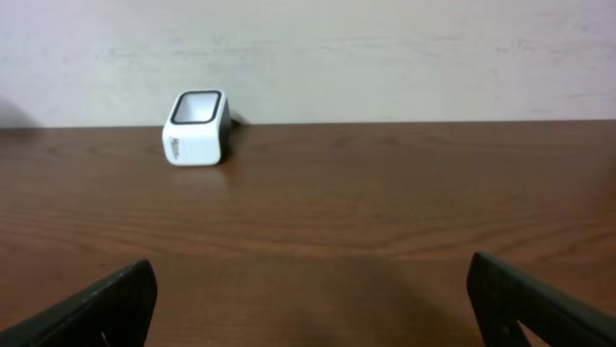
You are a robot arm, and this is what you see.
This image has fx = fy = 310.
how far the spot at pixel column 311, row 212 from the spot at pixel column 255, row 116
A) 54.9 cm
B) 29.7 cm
B)
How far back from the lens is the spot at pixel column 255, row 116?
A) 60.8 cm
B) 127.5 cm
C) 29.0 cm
A)
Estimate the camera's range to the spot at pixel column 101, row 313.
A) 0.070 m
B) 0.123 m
A)
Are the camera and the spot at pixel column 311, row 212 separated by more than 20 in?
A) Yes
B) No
B)
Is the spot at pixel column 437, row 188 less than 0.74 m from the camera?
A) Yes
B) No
A)
